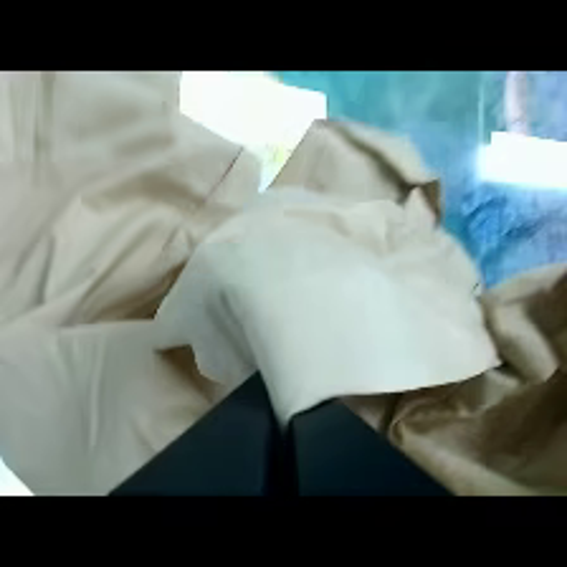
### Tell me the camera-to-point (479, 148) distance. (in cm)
49.7 centimeters

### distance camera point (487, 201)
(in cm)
49.8 centimeters

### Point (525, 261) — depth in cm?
50.9 centimeters

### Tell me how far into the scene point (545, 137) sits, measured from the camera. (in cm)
52.8 centimeters

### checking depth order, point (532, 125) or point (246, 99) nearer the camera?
point (246, 99)

